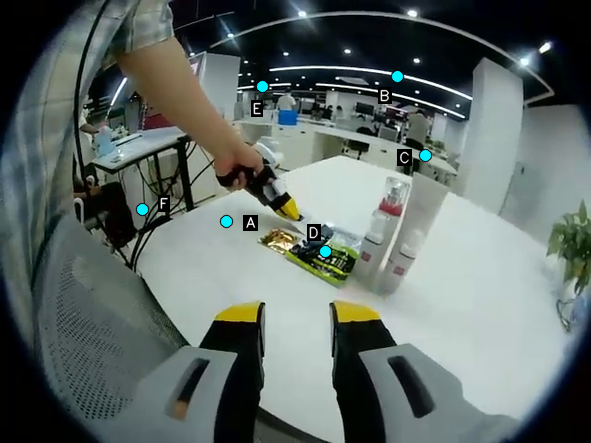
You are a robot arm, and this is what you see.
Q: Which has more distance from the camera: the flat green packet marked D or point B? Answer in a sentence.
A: Point B, it's more distant.
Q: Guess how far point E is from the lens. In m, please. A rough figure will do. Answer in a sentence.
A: Point E sits about 4.8 m away.
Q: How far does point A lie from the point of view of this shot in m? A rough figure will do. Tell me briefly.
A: Roughly 0.4 m from the viewpoint.
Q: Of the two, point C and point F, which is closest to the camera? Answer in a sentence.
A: It looks like point F is nearer.
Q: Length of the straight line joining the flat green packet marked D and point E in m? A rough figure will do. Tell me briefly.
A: Looks like 6.1 m.
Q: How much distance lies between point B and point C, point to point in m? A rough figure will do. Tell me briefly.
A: Close to 3.1 m.
